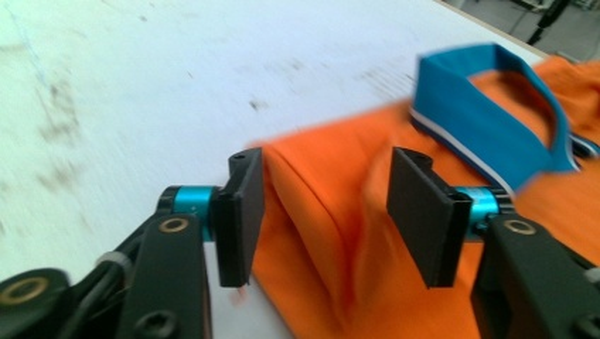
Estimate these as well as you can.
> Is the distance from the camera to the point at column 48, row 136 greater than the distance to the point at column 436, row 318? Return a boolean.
true
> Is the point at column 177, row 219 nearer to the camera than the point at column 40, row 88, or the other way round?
the point at column 177, row 219
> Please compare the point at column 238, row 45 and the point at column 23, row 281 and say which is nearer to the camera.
the point at column 23, row 281
